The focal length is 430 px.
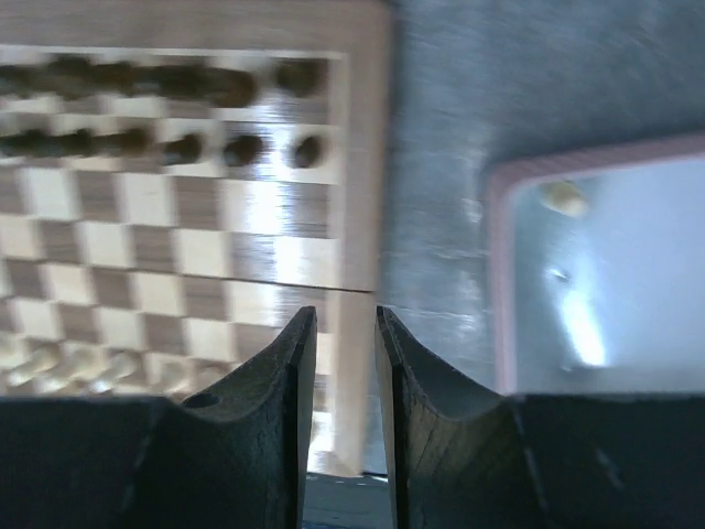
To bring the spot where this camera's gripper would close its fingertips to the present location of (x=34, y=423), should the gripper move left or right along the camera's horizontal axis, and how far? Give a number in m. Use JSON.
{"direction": "left", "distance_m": 0.023}

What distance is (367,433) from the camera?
0.31 meters

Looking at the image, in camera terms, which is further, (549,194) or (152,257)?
(152,257)

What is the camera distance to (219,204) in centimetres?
23.5

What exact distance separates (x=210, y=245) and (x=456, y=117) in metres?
0.15

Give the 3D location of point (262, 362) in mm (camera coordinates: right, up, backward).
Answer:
(-20, -22, -97)

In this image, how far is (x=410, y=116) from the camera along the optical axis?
0.23m

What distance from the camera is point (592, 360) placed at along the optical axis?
0.26 meters

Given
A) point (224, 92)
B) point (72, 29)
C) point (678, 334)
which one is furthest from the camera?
point (678, 334)

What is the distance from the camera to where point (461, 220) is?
0.24 meters

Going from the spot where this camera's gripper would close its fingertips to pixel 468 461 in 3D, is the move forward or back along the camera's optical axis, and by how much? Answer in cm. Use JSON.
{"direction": "back", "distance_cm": 10.0}

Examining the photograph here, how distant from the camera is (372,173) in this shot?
21.7cm

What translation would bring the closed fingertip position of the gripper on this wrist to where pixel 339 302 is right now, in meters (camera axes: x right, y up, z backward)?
(-0.004, -0.003, -0.096)

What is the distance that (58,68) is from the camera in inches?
8.66

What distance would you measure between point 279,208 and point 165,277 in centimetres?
8.5

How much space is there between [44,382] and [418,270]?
0.28 meters

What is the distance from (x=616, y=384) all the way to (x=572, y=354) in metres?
0.03

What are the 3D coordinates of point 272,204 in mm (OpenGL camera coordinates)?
(-42, 32, -230)

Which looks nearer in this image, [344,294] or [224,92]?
[224,92]

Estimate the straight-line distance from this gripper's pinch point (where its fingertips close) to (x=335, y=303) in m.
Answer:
0.10

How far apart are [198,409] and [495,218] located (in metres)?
0.19

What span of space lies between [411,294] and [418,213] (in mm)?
51

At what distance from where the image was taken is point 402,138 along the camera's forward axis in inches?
9.18

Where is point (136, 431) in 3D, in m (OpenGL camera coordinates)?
(-0.017, -0.013, -0.033)

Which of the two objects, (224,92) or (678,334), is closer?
(224,92)

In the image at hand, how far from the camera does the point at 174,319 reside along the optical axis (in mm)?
267

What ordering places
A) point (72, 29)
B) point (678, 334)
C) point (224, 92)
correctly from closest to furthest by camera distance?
point (224, 92) → point (72, 29) → point (678, 334)
